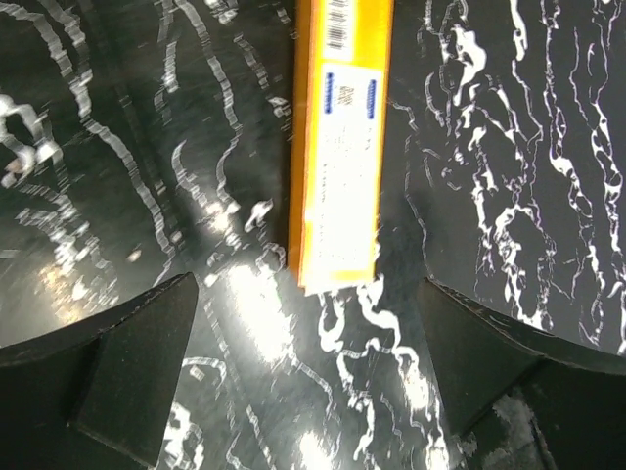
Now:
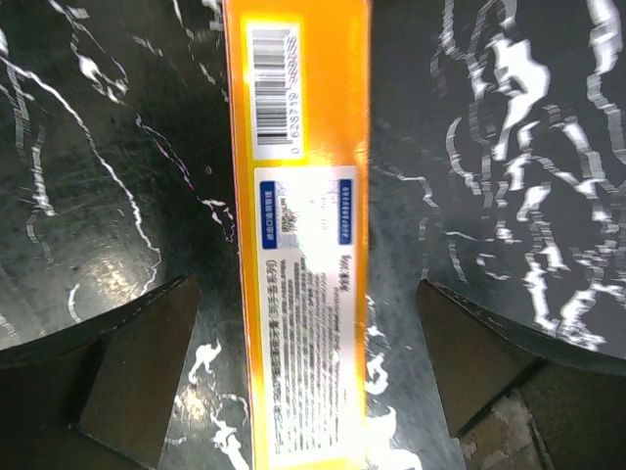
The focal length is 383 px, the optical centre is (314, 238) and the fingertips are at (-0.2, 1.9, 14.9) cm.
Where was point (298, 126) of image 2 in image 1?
[349, 42]
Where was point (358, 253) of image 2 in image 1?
[377, 127]
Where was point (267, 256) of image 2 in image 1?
[324, 118]
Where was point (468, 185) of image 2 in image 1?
[437, 119]
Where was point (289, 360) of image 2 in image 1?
[330, 193]
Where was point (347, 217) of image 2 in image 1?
[372, 104]
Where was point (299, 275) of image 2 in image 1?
[341, 136]
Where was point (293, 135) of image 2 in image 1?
[345, 47]
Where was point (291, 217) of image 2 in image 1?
[340, 97]
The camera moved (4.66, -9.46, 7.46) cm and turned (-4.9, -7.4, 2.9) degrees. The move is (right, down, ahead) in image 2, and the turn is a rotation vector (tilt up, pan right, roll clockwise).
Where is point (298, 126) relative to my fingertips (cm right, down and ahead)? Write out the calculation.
Match in image 1: (349, 42)
Lens distortion: small
Corrected for the turn = (349, 42) rotated by (4.9, 7.4, -2.9) degrees = (391, -9)
Parallax in y = -9 - 126 = -135 px
Pixels from centre = -9 - 238 = -247 px
Depth = (focal length * move down - pixels from centre * move ahead) / parallax = (383 * (-9.46) - (-247) * 7.46) / (-135) = (-3623.18 - (-1842.62)) / (-135) = -1780.56 / (-135) = 13.2 cm
Right of the camera = (x - centre x) * depth / focal length = (298 - 314) * 13.2 / 383 = -0.6 cm
Down from the camera = (y - centre y) * depth / focal length = (126 - 238) * 13.2 / 383 = -3.9 cm
Offset = (right, down, depth) - fingertips = (-0.6, -3.9, 13.2) - (-0.2, 1.9, 14.9) = (-0.4, -5.8, -1.7) cm
Would closing now pinch that exact spot? no
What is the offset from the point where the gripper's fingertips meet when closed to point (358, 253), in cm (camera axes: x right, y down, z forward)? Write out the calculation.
Match in image 1: (377, 127)
Lens distortion: small
Corrected for the turn = (377, 127) rotated by (4.9, 7.4, -2.9) degrees = (425, 82)
Parallax in y = 82 - 253 = -171 px
Pixels from centre = 82 - 238 = -156 px
Depth = (focal length * move down - pixels from centre * move ahead) / parallax = (383 * (-9.46) - (-156) * 7.46) / (-171) = (-3623.18 - (-1163.76)) / (-171) = -2459.42 / (-171) = 14.4 cm
Right of the camera = (x - centre x) * depth / focal length = (358 - 314) * 14.4 / 383 = 1.7 cm
Down from the camera = (y - centre y) * depth / focal length = (253 - 238) * 14.4 / 383 = 0.6 cm
Offset = (right, down, depth) - fingertips = (1.7, 0.6, 14.4) - (-0.2, 1.9, 14.9) = (1.9, -1.3, -0.5) cm
Would closing now pinch that exact spot? maybe
